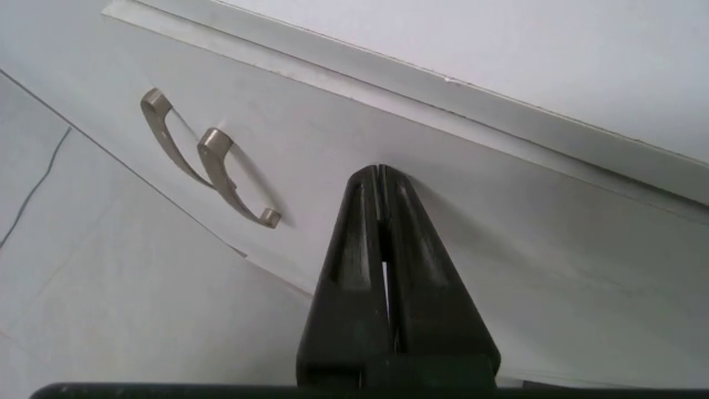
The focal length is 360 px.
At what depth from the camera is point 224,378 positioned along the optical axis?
78.7cm

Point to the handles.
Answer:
(211, 166)

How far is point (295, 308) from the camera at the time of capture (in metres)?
0.82
